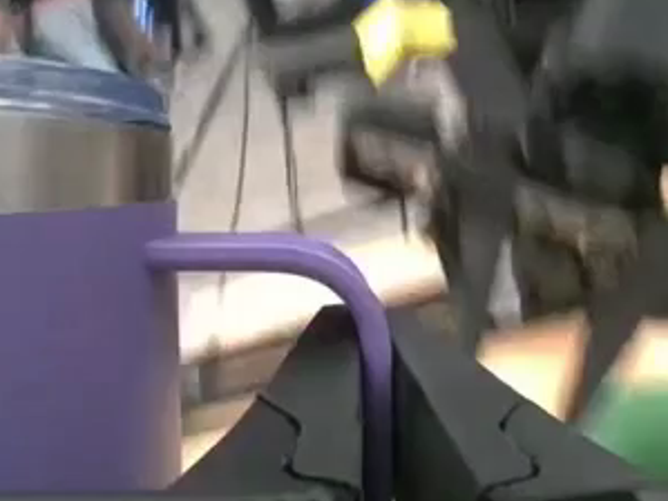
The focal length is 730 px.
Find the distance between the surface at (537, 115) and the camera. 270 mm.
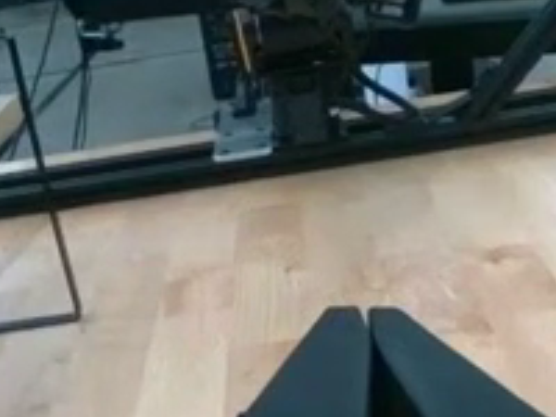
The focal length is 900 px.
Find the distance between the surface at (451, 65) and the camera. 1013 mm.
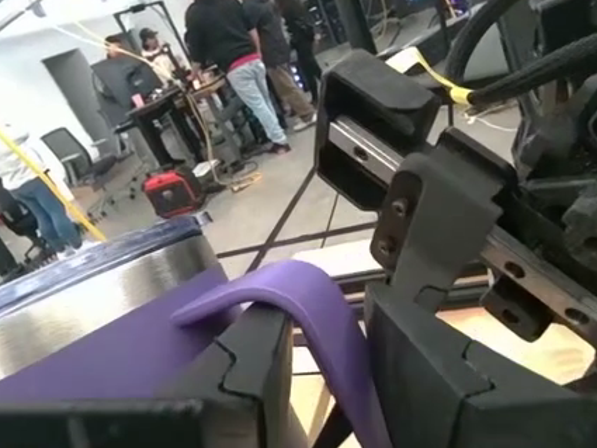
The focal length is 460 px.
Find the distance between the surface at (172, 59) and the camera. 4456 mm.
